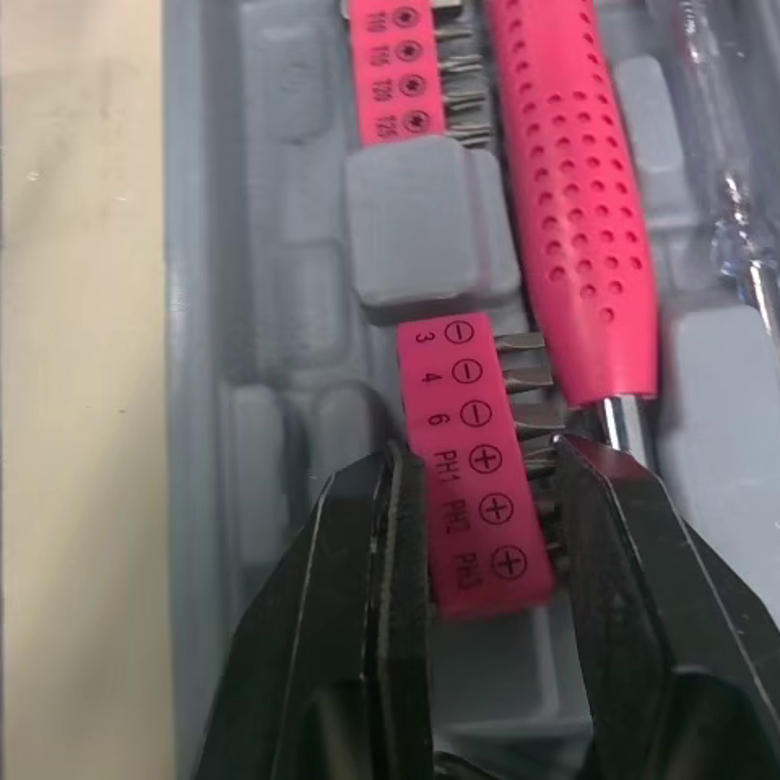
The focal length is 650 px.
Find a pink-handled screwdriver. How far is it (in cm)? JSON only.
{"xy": [576, 194], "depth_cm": 11.5}
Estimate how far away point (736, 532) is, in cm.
10.4
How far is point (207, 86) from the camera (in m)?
0.125
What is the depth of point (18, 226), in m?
0.147
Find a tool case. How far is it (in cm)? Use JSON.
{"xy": [291, 296], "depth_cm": 12.8}
